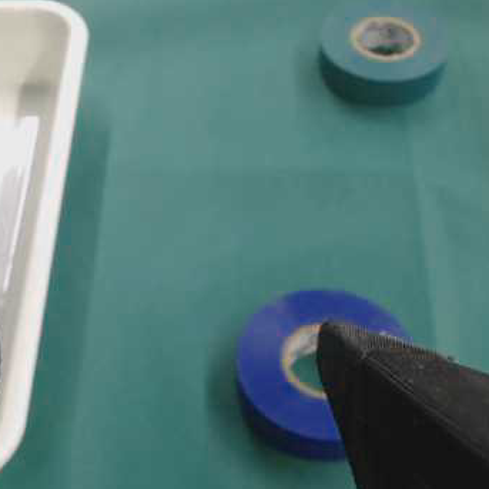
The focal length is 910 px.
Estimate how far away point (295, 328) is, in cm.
39.3
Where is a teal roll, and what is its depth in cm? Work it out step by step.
Pixel: (382, 53)
Endpoints: (321, 50), (446, 58)
Apparent size = sqrt((446 - 321)^2 + (58 - 50)^2) = 125 px
Physical size: about 6.8 cm
Depth = focal length * physical size / apparent size = 910 * 6.8 / 125 = 49.5 cm
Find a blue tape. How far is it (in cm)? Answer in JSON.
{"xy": [291, 414], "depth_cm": 36.7}
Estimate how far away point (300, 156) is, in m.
0.480
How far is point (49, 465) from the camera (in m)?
0.380
